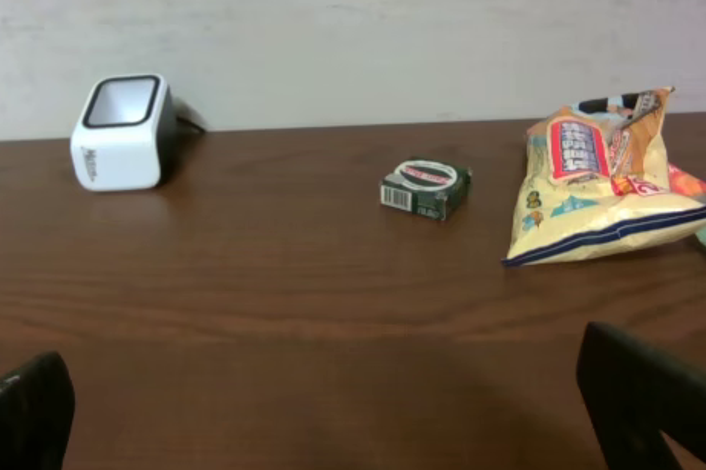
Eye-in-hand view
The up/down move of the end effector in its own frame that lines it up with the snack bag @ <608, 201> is 0.07 metres down.
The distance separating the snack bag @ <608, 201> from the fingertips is 0.33 metres.
